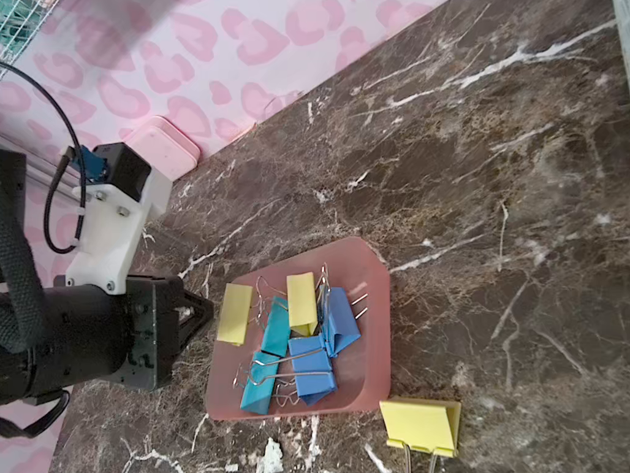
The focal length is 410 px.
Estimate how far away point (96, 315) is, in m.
0.245
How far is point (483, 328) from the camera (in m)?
0.290
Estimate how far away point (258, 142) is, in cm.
58.4
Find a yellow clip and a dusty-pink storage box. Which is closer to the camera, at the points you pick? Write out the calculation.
Yellow clip: at (236, 313), depth ≈ 41.3 cm
Dusty-pink storage box: at (379, 358), depth ≈ 30.7 cm
Comparison: 30.7 < 41.3
Answer: dusty-pink storage box
